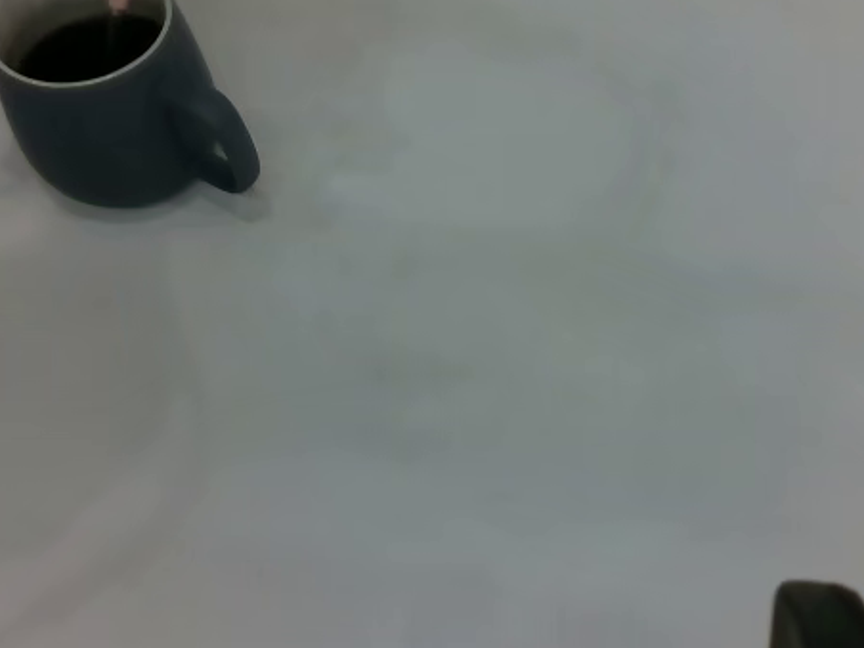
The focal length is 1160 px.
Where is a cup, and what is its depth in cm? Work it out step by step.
Position in the image: (121, 138)
Endpoints: (21, 146), (198, 46)
Span in the image = √((198 − 21)² + (146 − 46)²) = 203 px
True span ≈ 9.7 cm
Distance = focal length × true span ÷ span in the image = 1160 × 9.7 ÷ 203 = 55.4 cm
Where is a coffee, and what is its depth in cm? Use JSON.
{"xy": [86, 48], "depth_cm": 57.2}
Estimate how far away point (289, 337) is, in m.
0.541
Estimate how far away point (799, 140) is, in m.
0.607
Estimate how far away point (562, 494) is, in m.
0.504
